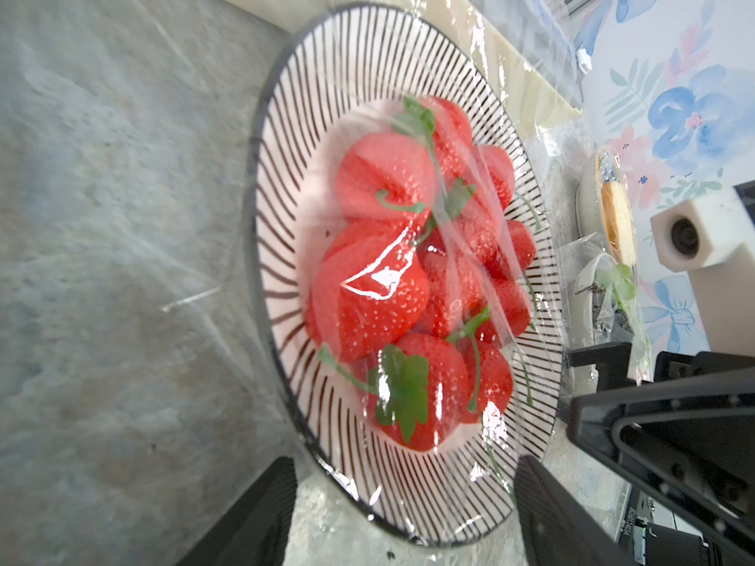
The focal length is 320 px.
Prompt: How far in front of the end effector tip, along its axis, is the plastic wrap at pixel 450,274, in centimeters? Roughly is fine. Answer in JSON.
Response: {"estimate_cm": 5}

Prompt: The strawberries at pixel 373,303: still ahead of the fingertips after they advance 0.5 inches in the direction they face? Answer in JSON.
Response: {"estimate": true}

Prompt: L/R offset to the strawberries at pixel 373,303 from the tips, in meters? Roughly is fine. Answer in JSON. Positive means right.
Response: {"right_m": -0.01}

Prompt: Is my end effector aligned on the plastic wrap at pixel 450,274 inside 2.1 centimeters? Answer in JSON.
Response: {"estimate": false}

